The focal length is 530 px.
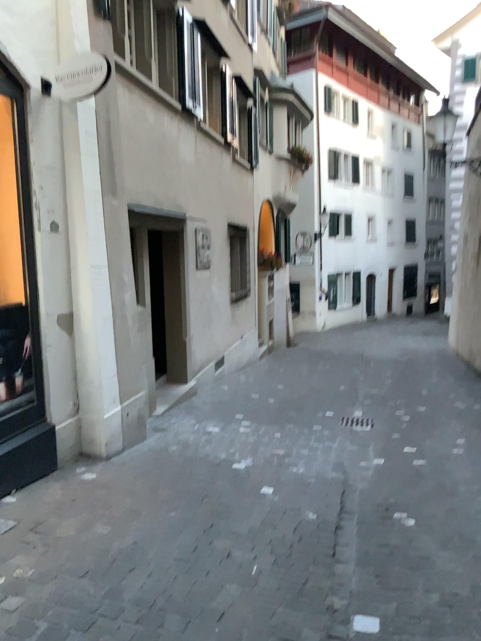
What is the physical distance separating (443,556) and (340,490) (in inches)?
39.2

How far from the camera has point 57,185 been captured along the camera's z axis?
12.6ft

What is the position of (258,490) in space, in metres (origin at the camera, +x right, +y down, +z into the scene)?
(0.12, 1.19, 3.56)

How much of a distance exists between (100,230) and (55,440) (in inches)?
62.3

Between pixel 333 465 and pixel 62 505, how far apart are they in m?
2.04

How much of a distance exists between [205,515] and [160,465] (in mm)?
956

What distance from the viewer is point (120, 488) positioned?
348 centimetres

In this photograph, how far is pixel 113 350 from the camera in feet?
13.7

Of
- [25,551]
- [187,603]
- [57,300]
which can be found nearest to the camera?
[187,603]

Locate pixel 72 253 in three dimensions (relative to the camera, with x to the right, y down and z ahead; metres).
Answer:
(-1.24, -0.45, 3.94)

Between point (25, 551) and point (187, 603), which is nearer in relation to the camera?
point (187, 603)

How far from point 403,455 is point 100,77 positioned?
3625 mm

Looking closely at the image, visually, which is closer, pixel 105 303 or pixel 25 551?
pixel 25 551

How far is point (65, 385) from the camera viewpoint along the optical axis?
3.94 metres

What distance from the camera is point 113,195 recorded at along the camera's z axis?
4.28 metres

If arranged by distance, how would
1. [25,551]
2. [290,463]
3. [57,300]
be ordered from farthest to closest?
1. [290,463]
2. [57,300]
3. [25,551]

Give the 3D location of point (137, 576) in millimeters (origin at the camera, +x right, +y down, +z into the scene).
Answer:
(-458, 1183, 2393)

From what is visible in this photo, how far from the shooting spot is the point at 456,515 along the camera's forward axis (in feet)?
10.5

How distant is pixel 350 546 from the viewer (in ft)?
9.19

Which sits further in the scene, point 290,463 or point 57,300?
point 290,463

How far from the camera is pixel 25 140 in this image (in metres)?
3.51

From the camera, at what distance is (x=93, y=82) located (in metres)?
3.39

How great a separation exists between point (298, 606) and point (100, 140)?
3.42 meters
